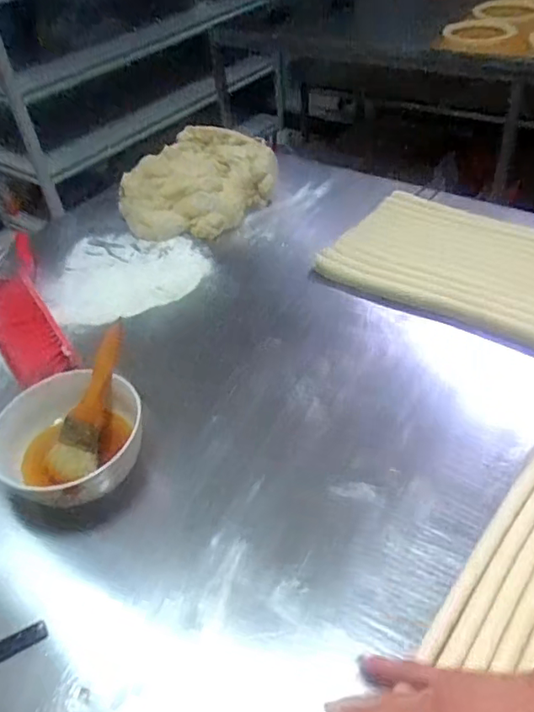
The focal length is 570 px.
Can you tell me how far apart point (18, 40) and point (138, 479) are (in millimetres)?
1348

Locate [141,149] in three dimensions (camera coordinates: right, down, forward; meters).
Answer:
(-0.427, -0.702, 1.942)

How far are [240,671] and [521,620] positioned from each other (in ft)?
0.797

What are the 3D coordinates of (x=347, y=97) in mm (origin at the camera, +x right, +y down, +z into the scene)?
(328, -1057, 2336)

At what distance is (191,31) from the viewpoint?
65.08 inches

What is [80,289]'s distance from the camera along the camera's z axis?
858mm

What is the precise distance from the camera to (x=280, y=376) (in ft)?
2.290

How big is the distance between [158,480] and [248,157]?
1.973ft

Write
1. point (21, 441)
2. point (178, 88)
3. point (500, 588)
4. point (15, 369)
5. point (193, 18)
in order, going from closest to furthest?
1. point (500, 588)
2. point (21, 441)
3. point (15, 369)
4. point (193, 18)
5. point (178, 88)

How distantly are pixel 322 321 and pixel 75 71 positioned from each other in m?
1.359

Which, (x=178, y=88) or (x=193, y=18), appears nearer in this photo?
(x=193, y=18)

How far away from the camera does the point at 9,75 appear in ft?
5.145

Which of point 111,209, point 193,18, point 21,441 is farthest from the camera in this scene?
point 193,18

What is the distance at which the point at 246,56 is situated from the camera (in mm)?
2052

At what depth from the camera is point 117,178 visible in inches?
40.02

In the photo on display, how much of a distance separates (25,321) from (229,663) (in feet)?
1.608

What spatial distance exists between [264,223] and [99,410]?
486mm

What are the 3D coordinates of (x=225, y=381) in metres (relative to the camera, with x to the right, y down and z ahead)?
(-0.051, 0.032, 0.702)

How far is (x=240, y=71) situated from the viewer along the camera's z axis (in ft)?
7.261

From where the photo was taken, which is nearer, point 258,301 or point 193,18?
point 258,301

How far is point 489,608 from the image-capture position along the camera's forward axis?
1.560ft

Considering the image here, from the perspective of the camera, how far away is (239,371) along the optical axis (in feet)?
2.322

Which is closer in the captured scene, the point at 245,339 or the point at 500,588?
the point at 500,588
